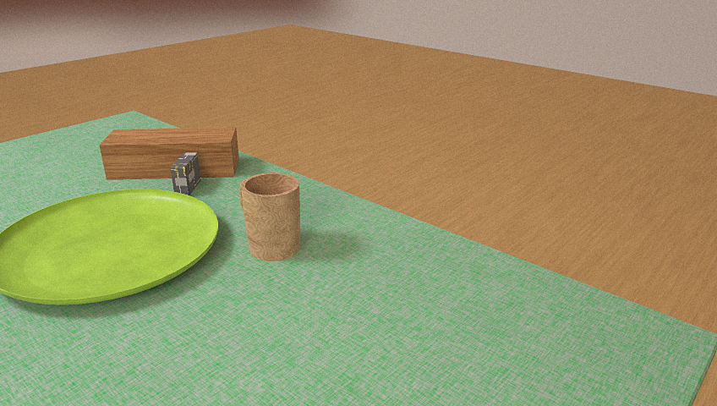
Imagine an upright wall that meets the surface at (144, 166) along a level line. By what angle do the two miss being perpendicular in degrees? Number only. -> 90
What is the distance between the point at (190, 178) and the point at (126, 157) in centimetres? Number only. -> 12.4
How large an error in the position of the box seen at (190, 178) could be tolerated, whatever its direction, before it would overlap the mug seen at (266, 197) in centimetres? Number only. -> 13.9
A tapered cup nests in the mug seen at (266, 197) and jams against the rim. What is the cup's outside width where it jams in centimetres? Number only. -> 6.2
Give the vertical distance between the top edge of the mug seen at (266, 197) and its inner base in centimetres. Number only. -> 8.7
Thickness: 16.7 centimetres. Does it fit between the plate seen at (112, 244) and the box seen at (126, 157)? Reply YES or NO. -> NO
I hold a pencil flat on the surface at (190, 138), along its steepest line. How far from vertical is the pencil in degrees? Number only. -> 90
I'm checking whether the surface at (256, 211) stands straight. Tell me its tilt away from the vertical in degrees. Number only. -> 1
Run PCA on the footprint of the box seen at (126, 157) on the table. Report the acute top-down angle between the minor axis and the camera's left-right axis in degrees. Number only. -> 85
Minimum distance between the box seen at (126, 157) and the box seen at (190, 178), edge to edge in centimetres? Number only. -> 0.9
